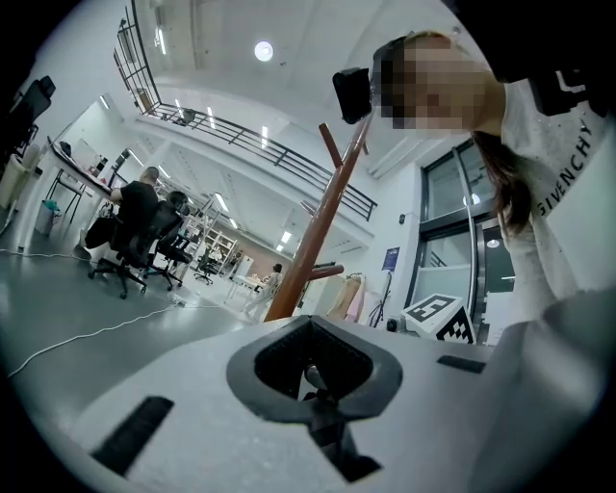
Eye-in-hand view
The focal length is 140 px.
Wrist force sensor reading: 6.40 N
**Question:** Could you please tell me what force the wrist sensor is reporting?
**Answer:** The wrist force sensor is reporting 6.40 N.

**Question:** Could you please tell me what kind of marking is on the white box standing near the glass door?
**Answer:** It has black and white square markers that look like fiducial tags.

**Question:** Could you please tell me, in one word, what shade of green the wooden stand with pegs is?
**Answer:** Brown

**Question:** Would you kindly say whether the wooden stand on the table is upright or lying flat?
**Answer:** The wooden stand is upright.

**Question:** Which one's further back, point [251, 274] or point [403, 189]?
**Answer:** Point [251, 274]

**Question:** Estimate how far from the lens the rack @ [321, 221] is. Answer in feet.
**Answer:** Approx. 0.7 ft

